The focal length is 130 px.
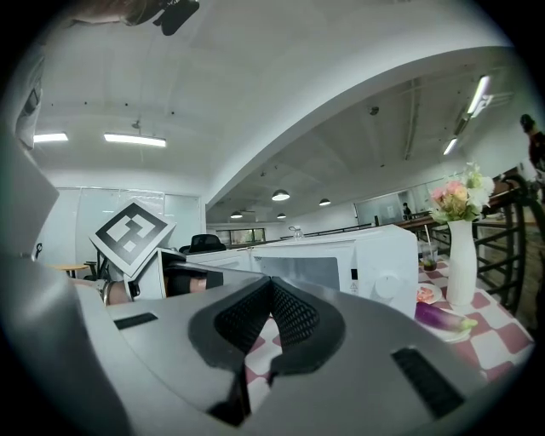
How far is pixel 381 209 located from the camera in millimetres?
4241

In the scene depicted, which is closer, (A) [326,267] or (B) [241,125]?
(A) [326,267]

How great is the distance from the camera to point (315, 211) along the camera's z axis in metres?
5.701

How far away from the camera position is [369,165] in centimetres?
366.3

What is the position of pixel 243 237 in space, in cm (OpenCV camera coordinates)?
(-134.4, 90.6, 542.4)

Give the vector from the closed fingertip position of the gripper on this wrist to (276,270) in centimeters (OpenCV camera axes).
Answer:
(1.6, 17.5, 40.9)

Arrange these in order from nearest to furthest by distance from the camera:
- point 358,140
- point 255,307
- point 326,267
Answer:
point 255,307, point 326,267, point 358,140

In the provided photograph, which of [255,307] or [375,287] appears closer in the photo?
[255,307]

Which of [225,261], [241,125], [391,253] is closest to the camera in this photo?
[391,253]

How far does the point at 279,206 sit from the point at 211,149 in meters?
3.715

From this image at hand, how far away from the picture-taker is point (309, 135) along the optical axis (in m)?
2.635

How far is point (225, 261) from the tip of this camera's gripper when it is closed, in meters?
0.307

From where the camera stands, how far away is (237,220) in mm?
5544

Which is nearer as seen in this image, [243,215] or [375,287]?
[375,287]

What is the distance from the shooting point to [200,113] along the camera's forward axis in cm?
204.0

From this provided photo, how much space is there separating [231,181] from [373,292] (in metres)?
2.482

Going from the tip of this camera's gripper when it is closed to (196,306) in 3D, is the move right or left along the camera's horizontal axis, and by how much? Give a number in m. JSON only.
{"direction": "left", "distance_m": 0.035}

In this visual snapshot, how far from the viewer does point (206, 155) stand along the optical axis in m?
3.231

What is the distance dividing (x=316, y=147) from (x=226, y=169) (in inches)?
91.01

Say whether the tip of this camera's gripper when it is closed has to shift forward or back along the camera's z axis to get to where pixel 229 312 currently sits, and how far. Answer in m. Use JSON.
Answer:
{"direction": "back", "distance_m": 0.047}

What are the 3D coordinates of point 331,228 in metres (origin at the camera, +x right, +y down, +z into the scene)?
(2.462, 0.530, 5.201)

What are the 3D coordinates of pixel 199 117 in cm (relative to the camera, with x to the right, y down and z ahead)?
(-160.3, -212.1, 213.1)

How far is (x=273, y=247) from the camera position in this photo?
36.2cm

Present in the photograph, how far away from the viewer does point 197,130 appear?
7.919 feet

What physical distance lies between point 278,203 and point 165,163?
4.536 metres

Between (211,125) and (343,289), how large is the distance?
3426mm

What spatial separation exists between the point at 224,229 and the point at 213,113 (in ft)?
13.996
